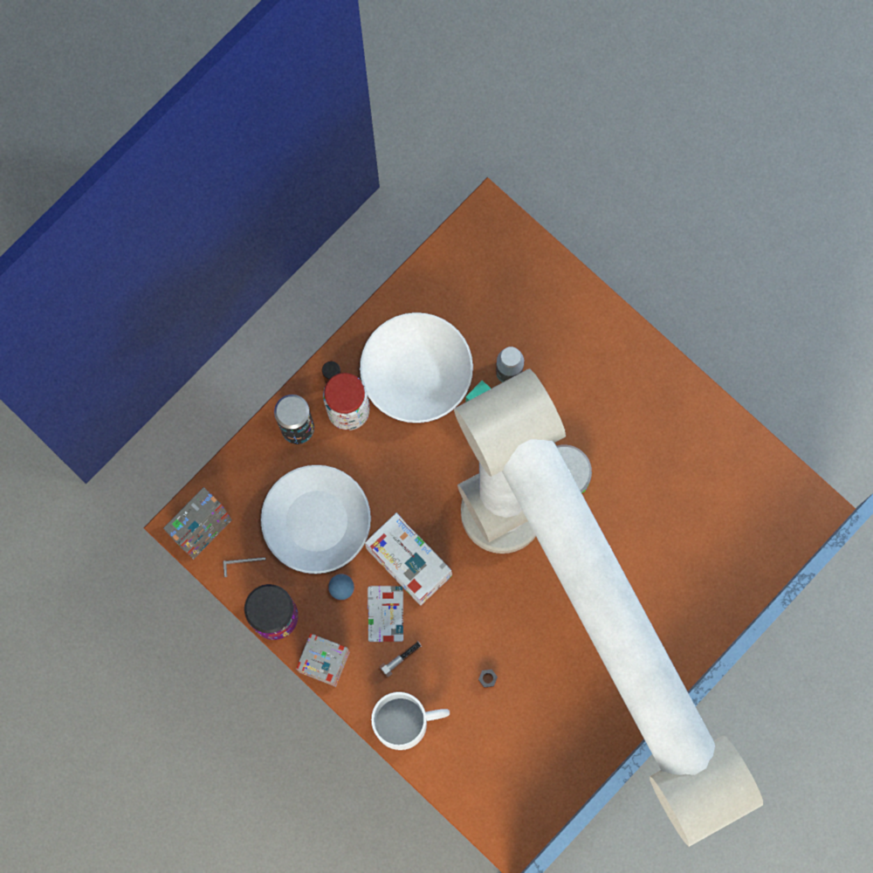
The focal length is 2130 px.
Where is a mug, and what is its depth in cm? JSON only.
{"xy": [402, 720], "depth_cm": 326.3}
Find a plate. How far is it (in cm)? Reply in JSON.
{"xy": [315, 518], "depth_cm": 332.4}
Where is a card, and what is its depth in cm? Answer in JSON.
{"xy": [385, 614], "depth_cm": 329.8}
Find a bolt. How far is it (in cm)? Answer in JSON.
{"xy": [398, 660], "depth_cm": 327.0}
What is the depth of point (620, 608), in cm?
263.1
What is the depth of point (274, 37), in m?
3.07
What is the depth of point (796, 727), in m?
3.94
